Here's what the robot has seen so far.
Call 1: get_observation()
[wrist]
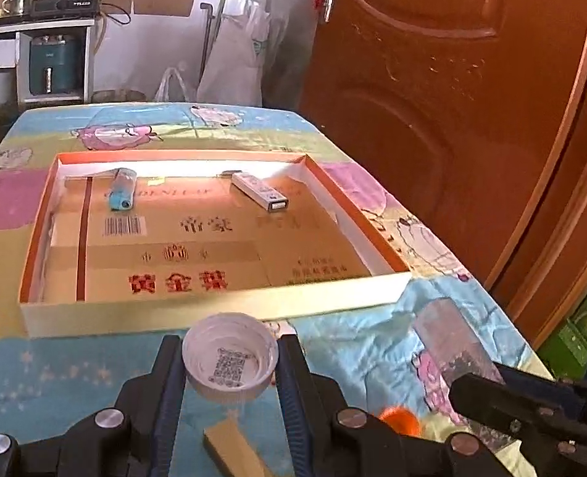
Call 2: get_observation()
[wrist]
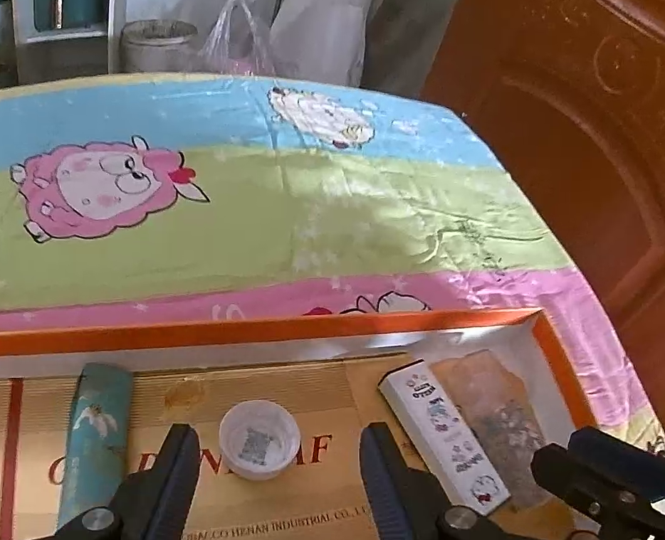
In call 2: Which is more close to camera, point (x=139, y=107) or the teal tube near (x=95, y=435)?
the teal tube near (x=95, y=435)
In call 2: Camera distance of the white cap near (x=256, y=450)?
15 cm
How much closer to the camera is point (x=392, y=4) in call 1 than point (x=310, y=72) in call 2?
42 cm
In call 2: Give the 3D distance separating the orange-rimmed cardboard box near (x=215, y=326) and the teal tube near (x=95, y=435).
6 cm
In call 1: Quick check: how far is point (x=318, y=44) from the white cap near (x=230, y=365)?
116 cm
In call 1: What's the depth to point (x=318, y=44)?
107 cm
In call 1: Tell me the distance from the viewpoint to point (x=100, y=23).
156 cm
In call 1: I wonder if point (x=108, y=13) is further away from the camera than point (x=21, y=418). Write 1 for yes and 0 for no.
1
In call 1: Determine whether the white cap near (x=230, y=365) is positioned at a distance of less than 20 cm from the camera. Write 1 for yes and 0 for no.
1
